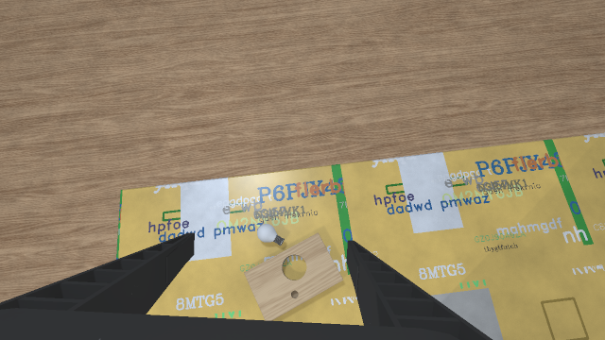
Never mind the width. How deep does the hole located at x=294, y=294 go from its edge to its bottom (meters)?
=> 0.009
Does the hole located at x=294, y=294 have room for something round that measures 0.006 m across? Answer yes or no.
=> Yes
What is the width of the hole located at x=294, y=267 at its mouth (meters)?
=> 0.034
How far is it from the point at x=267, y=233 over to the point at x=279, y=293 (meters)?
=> 0.081
